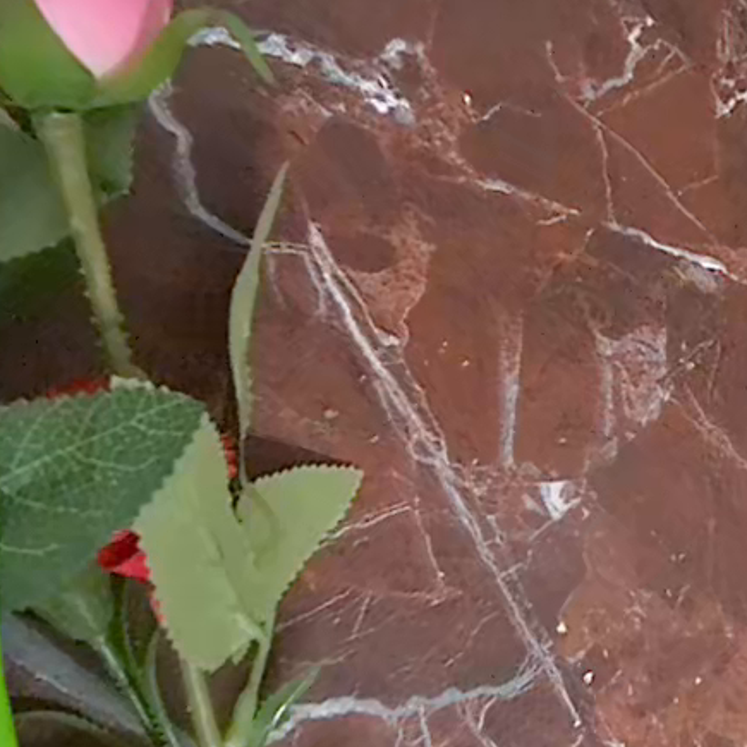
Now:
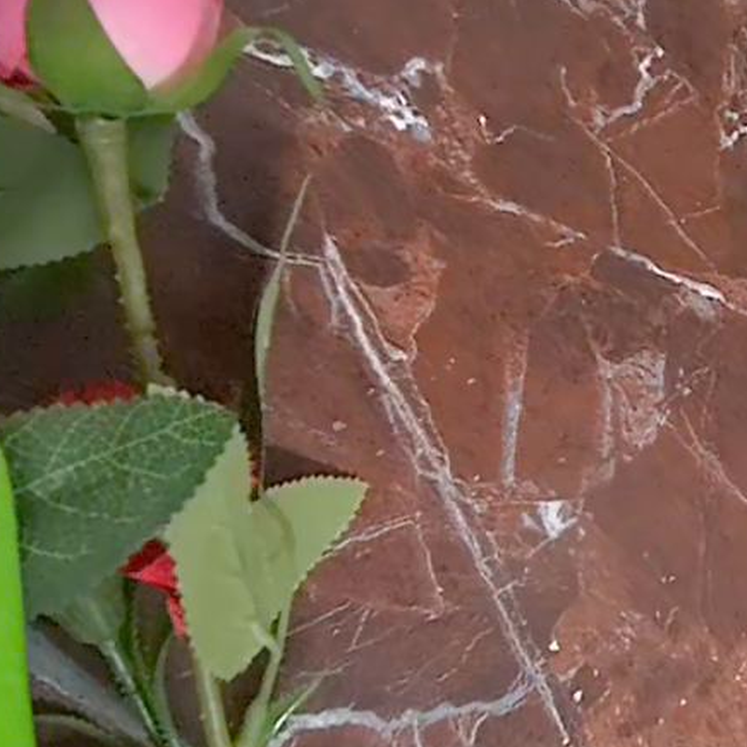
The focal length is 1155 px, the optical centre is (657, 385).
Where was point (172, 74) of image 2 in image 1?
[120, 63]
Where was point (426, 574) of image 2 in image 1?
[427, 560]
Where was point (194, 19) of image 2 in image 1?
[140, 6]
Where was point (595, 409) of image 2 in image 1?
[595, 387]
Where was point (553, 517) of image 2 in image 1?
[556, 498]
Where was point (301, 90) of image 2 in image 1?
[267, 76]
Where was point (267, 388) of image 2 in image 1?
[248, 378]
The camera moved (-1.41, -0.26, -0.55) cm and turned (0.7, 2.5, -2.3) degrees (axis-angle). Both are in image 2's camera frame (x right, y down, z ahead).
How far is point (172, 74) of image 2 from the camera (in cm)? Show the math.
In image 1: (120, 63)
Lens distortion: small, but non-square pixels can throw off triangulation
Depth ~ 19.4 cm
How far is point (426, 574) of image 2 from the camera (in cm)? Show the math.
In image 1: (427, 560)
Lens distortion: small, but non-square pixels can throw off triangulation
Depth ~ 29.4 cm
